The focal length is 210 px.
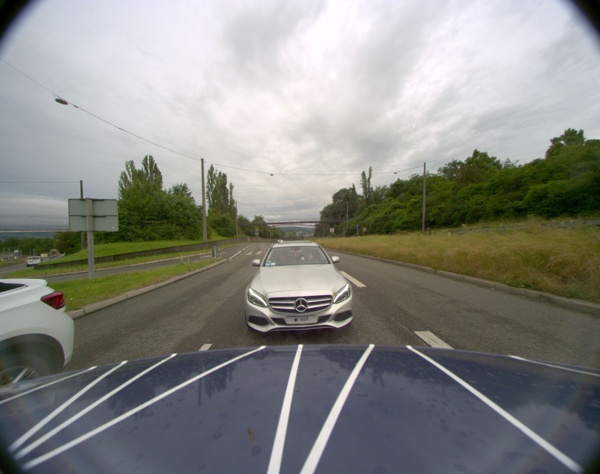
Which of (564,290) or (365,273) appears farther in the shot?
(365,273)

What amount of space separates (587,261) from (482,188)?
99.3 feet

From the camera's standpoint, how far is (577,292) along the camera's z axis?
429 centimetres

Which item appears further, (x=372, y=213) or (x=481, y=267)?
(x=372, y=213)

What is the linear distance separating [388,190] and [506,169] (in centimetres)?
4796

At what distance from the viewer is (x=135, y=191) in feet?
101

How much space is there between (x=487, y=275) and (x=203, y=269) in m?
11.7

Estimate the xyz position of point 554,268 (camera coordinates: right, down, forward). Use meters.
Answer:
(6.26, 0.71, 5.22)

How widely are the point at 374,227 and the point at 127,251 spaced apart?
152 ft

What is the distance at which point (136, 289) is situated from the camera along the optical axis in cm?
689

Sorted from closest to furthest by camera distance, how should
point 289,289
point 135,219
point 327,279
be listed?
1. point 289,289
2. point 327,279
3. point 135,219

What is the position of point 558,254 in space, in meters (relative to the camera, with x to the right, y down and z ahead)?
(6.54, 0.39, 5.36)

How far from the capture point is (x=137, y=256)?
19.8m

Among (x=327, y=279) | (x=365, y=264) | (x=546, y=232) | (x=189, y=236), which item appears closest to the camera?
(x=327, y=279)

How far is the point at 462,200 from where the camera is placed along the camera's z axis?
95.5 feet

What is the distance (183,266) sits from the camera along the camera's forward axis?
13.3m

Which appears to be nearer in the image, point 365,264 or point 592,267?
point 592,267

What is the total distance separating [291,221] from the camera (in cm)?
7564

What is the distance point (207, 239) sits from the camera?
92.3 ft

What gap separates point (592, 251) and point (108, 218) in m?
16.7

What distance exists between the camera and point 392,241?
15.5m

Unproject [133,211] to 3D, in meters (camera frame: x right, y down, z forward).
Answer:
(-21.51, -3.57, 26.97)

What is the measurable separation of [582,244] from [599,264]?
58.6 inches
